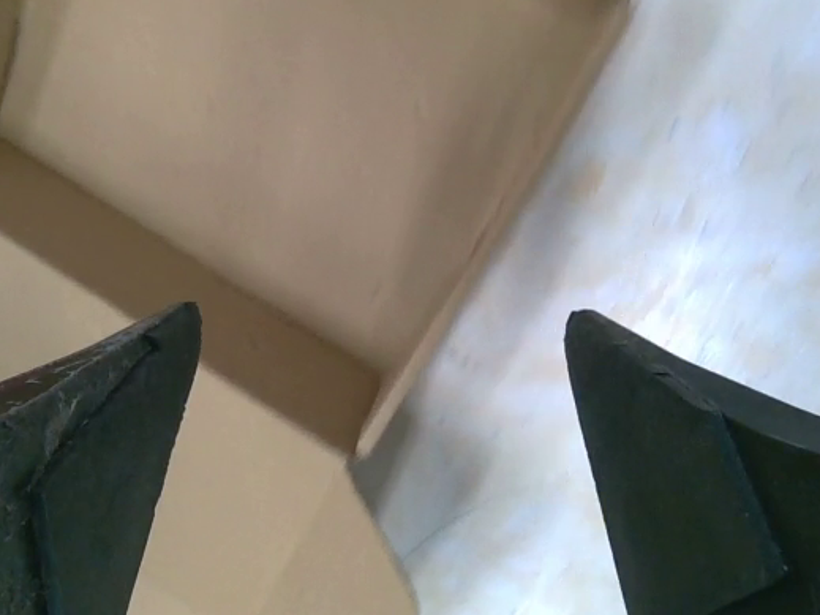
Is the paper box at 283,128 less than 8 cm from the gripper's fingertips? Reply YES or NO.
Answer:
NO
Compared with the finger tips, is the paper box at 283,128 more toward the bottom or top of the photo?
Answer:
top
